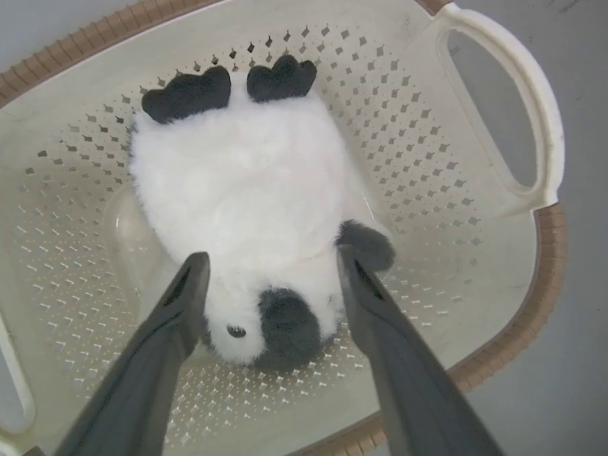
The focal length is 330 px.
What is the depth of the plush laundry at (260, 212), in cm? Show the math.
Real size ≈ 19.1 cm
Edges: (200, 73), (320, 349)
Size in pixels = √((320 - 200)² + (349 - 73)²) = 301 px
Depth = focal length × real size / size in pixels = 330 × 19.1 / 301 = 20.9 cm
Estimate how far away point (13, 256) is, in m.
0.182
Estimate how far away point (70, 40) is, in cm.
16.6
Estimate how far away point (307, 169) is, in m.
0.201
